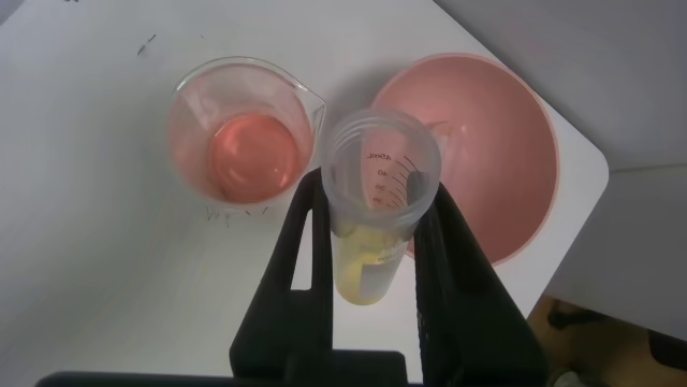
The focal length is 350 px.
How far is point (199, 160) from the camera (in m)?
0.266
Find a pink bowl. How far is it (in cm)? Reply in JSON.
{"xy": [464, 95], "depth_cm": 27.5}
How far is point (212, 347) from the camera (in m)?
0.273
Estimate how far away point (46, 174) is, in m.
0.255
